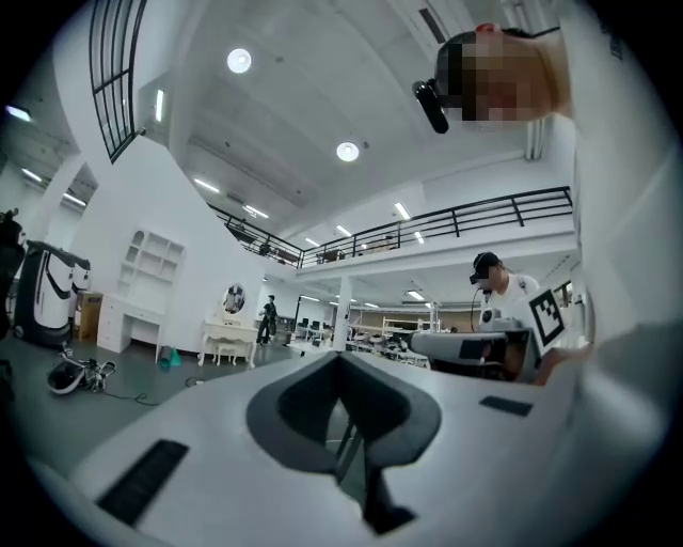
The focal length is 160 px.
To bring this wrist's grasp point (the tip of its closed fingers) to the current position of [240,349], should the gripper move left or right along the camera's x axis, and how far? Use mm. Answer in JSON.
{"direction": "left", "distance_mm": 1932}

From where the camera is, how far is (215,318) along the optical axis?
2478mm

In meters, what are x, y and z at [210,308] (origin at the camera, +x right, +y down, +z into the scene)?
(-2.365, 0.626, 2.442)

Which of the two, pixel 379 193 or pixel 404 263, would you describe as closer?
pixel 404 263

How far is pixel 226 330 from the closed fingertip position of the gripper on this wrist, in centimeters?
308.6

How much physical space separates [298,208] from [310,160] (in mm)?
2696

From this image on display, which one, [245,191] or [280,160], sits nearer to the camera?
[280,160]

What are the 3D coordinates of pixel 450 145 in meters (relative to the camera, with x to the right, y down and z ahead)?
(2.786, -3.243, 2.952)

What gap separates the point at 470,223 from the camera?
2.782 m

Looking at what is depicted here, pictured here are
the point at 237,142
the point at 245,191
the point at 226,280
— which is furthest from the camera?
the point at 245,191

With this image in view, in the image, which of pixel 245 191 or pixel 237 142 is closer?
pixel 237 142

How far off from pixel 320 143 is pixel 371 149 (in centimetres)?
150.2

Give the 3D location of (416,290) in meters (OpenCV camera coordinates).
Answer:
(2.429, 0.516, 4.846)

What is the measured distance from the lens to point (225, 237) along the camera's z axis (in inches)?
108.93

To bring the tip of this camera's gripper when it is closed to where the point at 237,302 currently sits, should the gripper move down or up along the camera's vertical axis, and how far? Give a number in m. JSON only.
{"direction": "down", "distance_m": 0.523}

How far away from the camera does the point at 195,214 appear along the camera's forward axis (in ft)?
7.461

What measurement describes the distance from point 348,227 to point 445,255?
5.182m

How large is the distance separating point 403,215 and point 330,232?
364.8cm

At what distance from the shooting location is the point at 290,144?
13.144 feet

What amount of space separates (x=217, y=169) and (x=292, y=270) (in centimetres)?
509.2

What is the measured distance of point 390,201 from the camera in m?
5.405

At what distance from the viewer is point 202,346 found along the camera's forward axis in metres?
2.044

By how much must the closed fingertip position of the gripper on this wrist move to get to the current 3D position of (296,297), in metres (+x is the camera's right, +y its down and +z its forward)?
(-2.001, 1.008, 6.931)

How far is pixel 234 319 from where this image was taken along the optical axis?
2772 millimetres

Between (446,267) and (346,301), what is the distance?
2.338m

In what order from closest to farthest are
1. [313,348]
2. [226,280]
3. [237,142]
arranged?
[313,348]
[226,280]
[237,142]

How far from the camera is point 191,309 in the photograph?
85.29 inches
